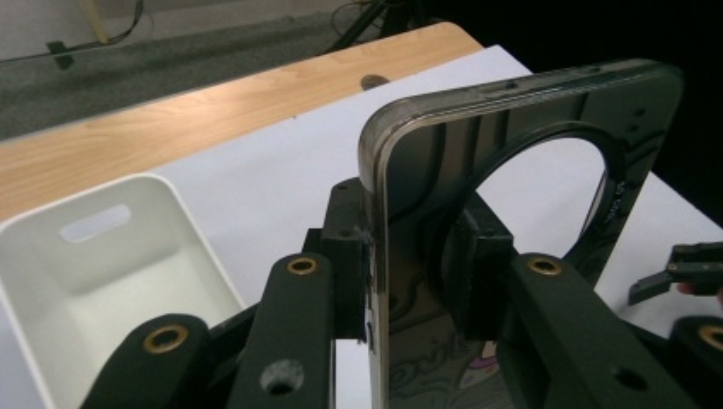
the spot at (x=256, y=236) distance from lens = 13 inches
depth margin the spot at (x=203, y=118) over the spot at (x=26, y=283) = 8 inches
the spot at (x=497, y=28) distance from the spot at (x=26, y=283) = 56 inches
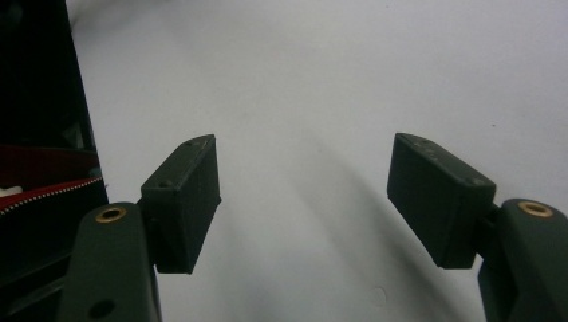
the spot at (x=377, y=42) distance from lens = 7 inches
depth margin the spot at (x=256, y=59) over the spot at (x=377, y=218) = 3 inches
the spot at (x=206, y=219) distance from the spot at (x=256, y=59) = 6 inches
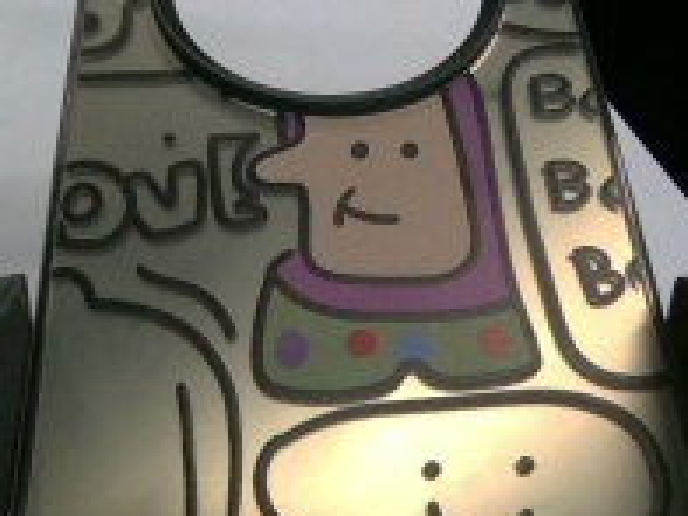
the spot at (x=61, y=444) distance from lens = 3 inches
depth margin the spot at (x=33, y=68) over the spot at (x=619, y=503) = 5 inches
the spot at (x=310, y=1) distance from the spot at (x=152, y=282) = 10 inches
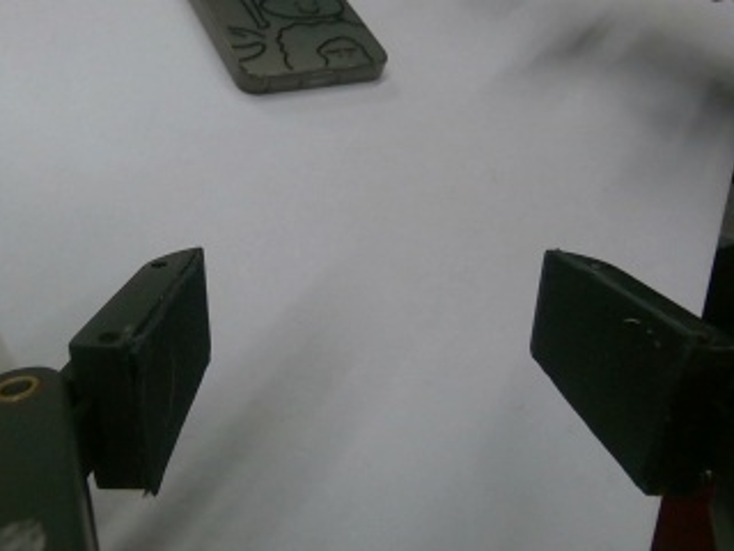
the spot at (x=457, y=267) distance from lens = 8 inches
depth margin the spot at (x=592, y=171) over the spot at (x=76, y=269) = 4 inches
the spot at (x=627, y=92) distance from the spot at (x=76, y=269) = 13 inches
